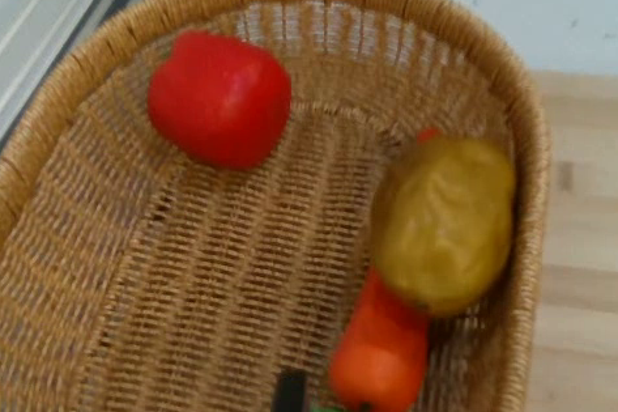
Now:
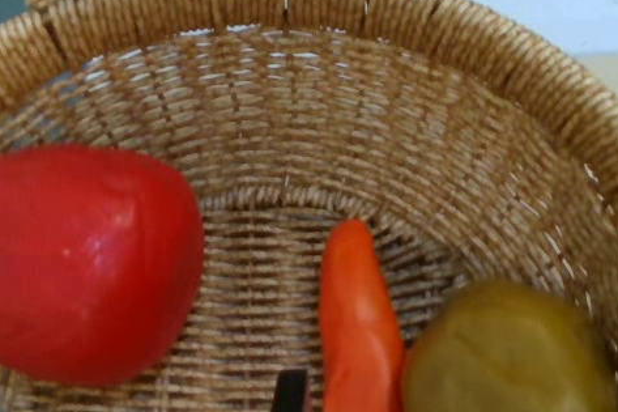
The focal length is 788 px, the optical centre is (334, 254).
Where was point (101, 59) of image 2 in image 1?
[259, 5]
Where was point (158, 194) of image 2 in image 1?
[274, 68]
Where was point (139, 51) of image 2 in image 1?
[281, 6]
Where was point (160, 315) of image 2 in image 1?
[258, 131]
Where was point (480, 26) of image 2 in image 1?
[460, 17]
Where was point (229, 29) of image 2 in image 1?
[332, 4]
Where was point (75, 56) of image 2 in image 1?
out of view
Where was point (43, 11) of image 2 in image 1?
out of view
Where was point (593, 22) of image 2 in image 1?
[546, 63]
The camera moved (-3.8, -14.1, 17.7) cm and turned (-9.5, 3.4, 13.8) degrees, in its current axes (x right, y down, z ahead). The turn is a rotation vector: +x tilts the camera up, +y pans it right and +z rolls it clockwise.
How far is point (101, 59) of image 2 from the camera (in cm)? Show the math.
Same point in image 1: (259, 5)
Lens distortion: small
Without the rotation = (259, 5) rotated by (9.5, -3.4, -13.8) degrees = (127, -116)
Parallax in y = -116 - 59 = -175 px
Pixels from centre = -116 - 254 = -370 px
Depth = (focal length · move down - pixels from centre · move ahead) / parallax = (788 · (-14.1) - (-370) · 17.7) / (-175) = (-11110.8 - (-6549)) / (-175) = -4561.8 / (-175) = 26.1 cm
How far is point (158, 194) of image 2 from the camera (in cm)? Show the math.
Same point in image 1: (274, 68)
Lens distortion: small
Without the rotation = (274, 68) rotated by (9.5, -3.4, -13.8) degrees = (161, -51)
Parallax in y = -51 - 194 = -245 px
Pixels from centre = -51 - 254 = -305 px
Depth = (focal length · move down - pixels from centre · move ahead) / parallax = (788 · (-14.1) - (-305) · 17.7) / (-245) = (-11110.8 - (-5398.5)) / (-245) = -5712.3 / (-245) = 23.3 cm
